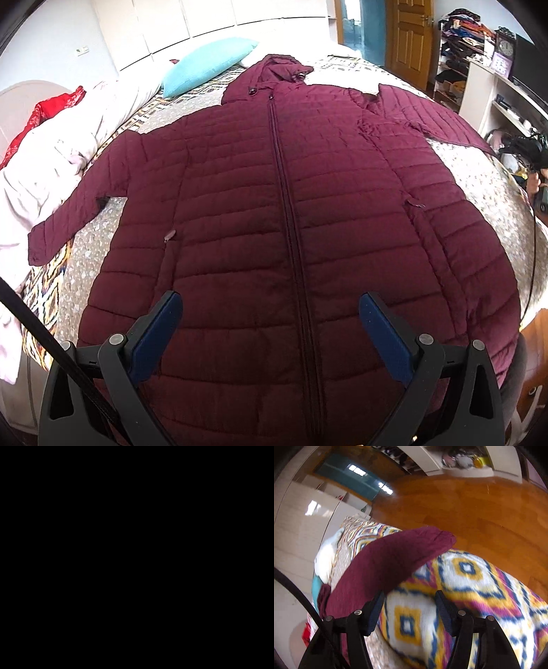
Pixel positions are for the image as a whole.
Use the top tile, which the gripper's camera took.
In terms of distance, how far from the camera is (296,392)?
0.401 feet

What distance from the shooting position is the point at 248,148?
0.963ft

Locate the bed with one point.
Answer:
(483, 193)

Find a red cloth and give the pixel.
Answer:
[45,109]

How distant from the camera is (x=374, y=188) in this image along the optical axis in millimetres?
222

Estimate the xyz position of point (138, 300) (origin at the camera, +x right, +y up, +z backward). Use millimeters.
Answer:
(-142, -79, -181)

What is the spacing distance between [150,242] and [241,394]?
0.20 m

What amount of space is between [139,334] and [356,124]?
35.9cm

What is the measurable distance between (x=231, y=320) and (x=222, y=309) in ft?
0.04

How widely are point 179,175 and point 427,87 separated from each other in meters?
2.77

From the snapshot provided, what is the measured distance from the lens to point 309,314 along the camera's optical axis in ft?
0.52

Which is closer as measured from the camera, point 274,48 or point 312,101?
point 312,101

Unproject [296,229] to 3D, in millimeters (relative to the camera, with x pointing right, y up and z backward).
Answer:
(21, -6, -206)

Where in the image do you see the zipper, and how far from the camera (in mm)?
(290, 207), 224 mm

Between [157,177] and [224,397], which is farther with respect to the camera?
[157,177]

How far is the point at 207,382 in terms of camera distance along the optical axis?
13.1cm

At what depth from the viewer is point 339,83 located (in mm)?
503

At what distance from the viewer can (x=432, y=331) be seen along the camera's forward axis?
12.7 centimetres

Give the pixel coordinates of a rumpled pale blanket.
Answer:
[38, 179]

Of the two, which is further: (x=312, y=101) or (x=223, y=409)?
(x=312, y=101)

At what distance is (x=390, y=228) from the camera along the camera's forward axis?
0.19m

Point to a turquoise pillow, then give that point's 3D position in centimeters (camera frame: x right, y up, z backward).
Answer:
[206, 63], at (-25.6, 61.6, -63.8)
